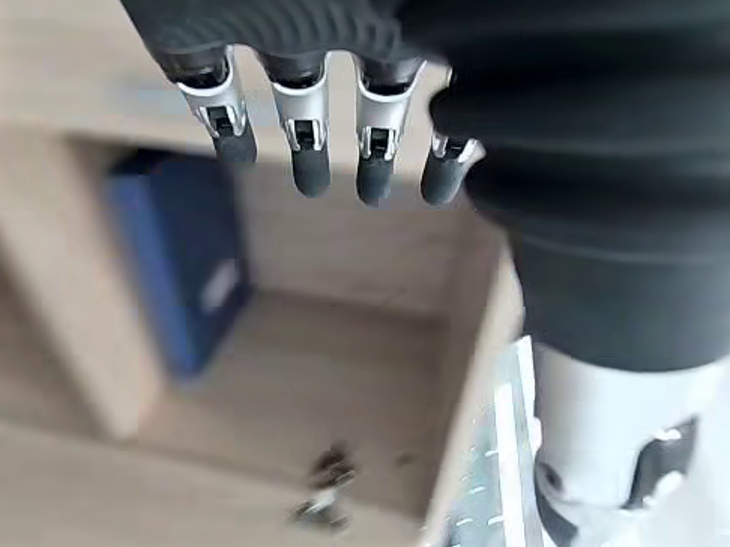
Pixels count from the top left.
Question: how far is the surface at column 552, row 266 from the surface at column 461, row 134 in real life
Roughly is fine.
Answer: 2 centimeters

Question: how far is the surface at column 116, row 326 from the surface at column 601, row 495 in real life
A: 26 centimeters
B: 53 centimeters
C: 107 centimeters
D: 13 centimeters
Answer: B: 53 centimeters

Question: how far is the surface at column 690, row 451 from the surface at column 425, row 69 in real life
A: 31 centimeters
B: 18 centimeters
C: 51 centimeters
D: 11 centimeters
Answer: B: 18 centimeters

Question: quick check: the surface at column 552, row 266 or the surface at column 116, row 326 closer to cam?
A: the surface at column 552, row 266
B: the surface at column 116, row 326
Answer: A: the surface at column 552, row 266

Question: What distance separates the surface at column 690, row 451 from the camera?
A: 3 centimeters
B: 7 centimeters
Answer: B: 7 centimeters

